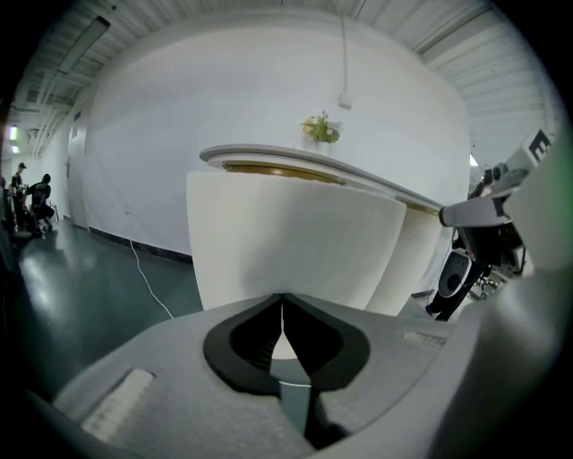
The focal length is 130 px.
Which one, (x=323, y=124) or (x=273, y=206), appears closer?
(x=273, y=206)

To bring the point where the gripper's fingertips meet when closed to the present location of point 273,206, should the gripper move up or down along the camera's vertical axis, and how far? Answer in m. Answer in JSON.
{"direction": "up", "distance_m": 0.069}

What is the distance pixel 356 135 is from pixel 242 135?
757mm

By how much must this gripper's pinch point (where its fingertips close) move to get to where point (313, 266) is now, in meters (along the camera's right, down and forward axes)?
(0.017, -0.020, 0.003)

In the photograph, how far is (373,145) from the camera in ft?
2.53

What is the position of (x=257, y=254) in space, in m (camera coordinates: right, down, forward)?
(-0.023, 0.022, 0.111)

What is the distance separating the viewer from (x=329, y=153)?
786 millimetres

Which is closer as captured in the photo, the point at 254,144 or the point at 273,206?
the point at 273,206

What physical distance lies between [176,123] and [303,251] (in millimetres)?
1238

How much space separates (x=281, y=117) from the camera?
0.71m

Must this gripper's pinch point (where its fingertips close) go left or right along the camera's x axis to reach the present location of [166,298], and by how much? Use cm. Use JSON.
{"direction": "left", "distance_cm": 77.2}

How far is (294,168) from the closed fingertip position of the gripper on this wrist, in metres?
0.24

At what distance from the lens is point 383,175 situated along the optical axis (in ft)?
2.73

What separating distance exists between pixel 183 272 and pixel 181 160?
2.728 ft

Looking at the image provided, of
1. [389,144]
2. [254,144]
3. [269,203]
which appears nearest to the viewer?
[269,203]

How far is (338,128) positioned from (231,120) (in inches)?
25.83

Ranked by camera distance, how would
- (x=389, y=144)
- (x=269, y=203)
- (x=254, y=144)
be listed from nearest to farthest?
1. (x=269, y=203)
2. (x=254, y=144)
3. (x=389, y=144)

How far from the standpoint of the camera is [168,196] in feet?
2.69

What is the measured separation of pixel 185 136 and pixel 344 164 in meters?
1.05

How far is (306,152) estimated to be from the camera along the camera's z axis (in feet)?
0.74

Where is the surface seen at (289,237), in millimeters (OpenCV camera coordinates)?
(4, 8, 107)

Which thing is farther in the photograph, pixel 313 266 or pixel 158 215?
pixel 158 215

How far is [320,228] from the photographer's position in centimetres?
10.6

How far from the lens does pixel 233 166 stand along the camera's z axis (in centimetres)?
32.9

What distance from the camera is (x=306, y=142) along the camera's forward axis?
76.3cm

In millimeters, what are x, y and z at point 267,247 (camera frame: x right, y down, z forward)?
(-14, 17, 109)

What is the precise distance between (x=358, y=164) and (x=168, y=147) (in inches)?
53.42
